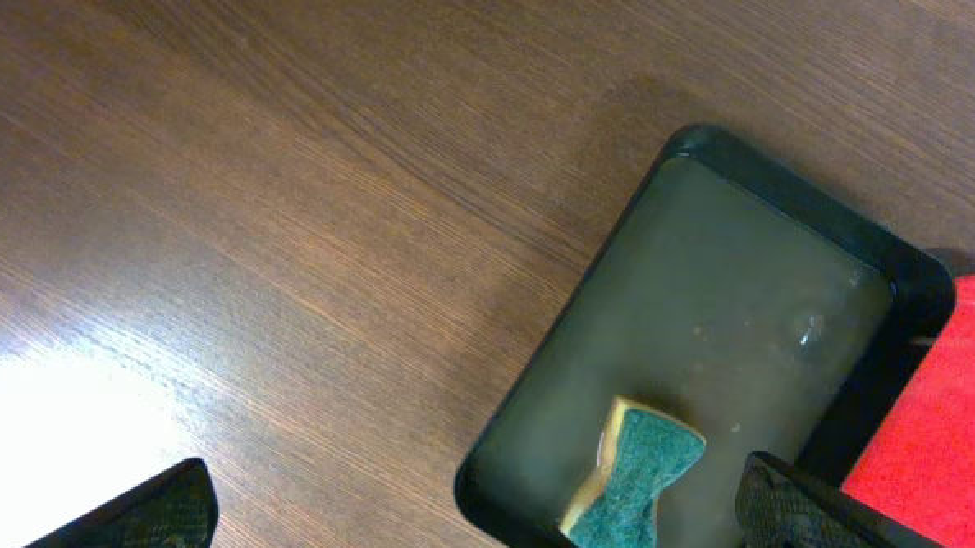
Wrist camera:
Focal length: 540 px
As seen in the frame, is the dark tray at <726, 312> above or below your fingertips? above
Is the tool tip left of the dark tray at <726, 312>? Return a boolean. true
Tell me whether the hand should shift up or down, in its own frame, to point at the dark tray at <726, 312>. down
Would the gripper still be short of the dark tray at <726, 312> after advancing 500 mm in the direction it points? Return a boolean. false
